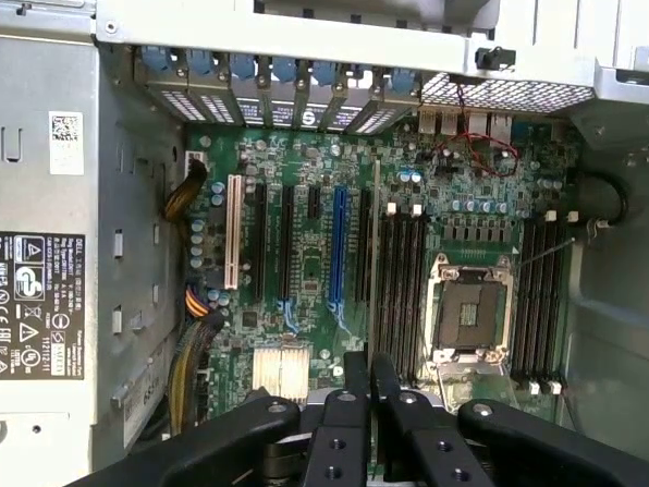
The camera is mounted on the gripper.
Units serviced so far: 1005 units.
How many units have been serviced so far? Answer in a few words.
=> 1005 units
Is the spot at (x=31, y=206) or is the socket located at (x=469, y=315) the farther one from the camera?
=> The socket located at (x=469, y=315)
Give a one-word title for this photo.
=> Motherboard
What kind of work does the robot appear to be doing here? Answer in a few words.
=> Working on a computer's insides
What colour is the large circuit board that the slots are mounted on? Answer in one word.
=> Green
